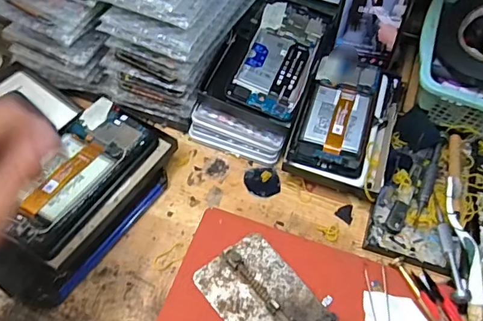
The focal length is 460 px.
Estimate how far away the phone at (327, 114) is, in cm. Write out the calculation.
Opposite edges: (358, 62), (334, 176)
Actual span across the view ≈ 12.6 cm
Span in pixels = √((358 − 334)² + (176 − 62)²) = 116 px
Distance from the camera = focal length × actual span / span in pixels = 460 × 12.6 / 116 = 50.0 cm
